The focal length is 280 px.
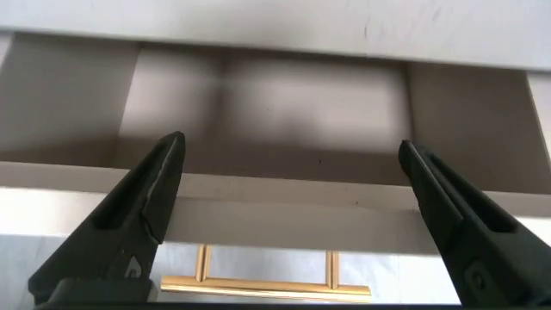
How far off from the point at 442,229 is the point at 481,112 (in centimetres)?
15.2

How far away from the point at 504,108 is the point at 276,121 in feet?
0.58

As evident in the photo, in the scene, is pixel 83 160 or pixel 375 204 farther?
pixel 83 160

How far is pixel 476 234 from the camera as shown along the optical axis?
8.2 centimetres

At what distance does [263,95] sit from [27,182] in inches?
8.13

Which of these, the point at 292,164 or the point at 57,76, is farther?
the point at 292,164

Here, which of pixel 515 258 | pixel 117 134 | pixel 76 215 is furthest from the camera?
pixel 117 134

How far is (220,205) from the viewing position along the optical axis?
0.12 m

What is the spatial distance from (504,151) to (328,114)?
0.15m

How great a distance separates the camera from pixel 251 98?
28.5cm

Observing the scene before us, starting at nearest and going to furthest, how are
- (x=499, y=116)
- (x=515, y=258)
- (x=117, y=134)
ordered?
(x=515, y=258), (x=499, y=116), (x=117, y=134)

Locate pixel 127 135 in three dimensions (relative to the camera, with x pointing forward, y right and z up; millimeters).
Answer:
(263, -136, 17)

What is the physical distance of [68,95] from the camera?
0.672ft

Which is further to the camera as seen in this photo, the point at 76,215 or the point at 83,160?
the point at 83,160

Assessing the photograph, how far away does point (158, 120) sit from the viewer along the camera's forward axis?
0.877 ft

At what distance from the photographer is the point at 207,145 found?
265 mm

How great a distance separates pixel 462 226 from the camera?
0.288ft

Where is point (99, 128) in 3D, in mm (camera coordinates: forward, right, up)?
(239, -148, 21)

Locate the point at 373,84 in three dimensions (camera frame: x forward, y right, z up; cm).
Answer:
(30.5, 10.6, 7.4)

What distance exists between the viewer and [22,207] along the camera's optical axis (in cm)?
11.7

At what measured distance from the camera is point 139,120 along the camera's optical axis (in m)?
0.27

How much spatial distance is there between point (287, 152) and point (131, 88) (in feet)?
0.55

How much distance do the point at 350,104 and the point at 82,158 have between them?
0.817ft
